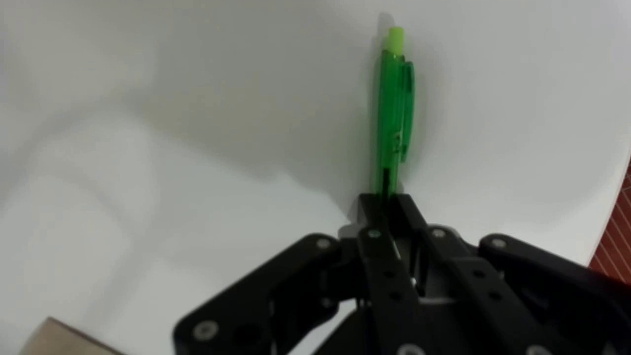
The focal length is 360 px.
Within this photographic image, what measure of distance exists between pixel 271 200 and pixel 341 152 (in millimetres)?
40

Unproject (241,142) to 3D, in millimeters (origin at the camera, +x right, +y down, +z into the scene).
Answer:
(-35, -17, 164)

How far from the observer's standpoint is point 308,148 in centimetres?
16.7

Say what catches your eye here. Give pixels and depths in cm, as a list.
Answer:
- slim green pen [392, 108]: 15.1 cm

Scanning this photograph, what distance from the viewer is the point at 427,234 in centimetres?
12.6

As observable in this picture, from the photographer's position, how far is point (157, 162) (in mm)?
166

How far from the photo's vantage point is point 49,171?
165mm

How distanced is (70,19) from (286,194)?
11.4 cm

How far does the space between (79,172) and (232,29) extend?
96 millimetres

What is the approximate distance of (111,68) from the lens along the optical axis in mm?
152

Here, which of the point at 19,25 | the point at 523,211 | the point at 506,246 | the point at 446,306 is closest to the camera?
the point at 446,306

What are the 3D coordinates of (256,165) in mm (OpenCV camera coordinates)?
(-29, -6, 168)

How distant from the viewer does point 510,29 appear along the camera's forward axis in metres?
0.154

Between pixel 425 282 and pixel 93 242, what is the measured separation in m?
0.156

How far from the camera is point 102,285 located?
185 millimetres

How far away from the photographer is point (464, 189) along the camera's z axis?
0.580 feet

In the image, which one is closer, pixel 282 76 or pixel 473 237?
pixel 282 76

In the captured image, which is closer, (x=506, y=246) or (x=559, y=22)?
(x=506, y=246)
